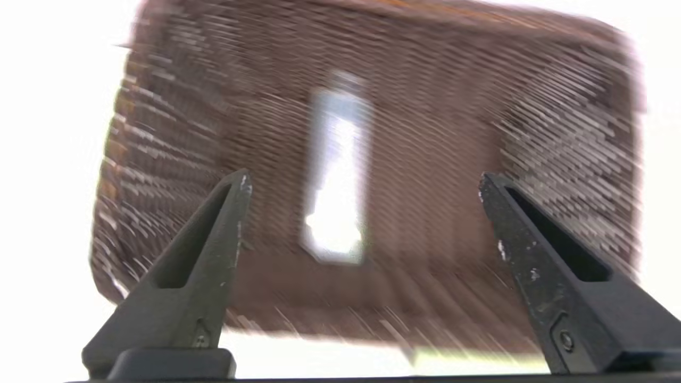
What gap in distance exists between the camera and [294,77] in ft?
0.92

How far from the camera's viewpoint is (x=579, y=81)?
220mm

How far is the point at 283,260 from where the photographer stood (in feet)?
0.84

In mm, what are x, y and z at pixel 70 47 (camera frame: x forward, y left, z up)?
(313, 249, 135)

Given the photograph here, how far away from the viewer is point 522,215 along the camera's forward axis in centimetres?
9.7

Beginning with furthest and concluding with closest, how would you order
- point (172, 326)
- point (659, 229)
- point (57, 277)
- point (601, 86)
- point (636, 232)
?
point (659, 229) > point (57, 277) > point (601, 86) > point (636, 232) > point (172, 326)

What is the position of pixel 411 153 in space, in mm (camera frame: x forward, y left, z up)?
(292, -61, 34)

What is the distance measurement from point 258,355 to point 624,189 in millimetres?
270

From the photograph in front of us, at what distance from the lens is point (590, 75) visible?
0.701 feet

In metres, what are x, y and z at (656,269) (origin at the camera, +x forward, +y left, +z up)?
(0.288, -0.268, -0.064)

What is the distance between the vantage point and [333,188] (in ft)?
0.93

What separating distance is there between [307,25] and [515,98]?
0.17m

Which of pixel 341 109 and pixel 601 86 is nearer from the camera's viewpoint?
pixel 601 86

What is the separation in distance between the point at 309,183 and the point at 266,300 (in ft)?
0.40

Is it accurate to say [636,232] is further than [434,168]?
No

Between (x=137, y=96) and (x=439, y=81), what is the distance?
214 mm

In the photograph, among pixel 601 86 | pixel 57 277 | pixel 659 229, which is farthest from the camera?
pixel 659 229

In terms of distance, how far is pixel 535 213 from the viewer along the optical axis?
9.8 centimetres

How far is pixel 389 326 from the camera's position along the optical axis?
17.9 cm

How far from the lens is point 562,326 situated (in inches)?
3.09

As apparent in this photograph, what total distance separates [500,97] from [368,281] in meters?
0.18

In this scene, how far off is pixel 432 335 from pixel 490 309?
4.7 cm

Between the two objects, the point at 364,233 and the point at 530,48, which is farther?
the point at 364,233
